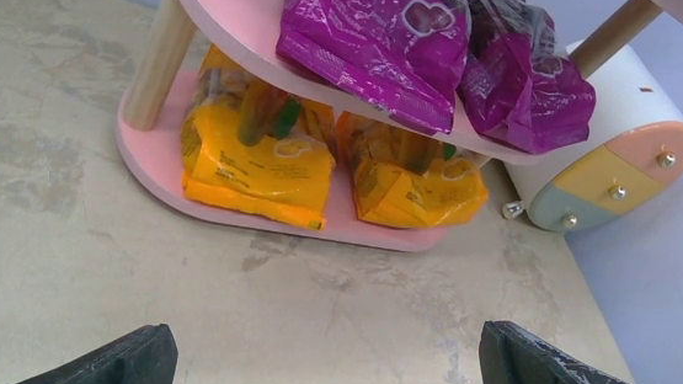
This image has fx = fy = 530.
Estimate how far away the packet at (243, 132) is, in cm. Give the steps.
Physical span ≈ 13.1 cm
Edges: (186, 119), (331, 154)
Span in the image = √((331 − 186)² + (154 − 119)²) = 149 px
Depth = focal length × physical span / span in the image = 530 × 13.1 / 149 = 46.6 cm
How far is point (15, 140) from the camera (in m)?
0.426
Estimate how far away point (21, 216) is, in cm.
39.8
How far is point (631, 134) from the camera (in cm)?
64.6
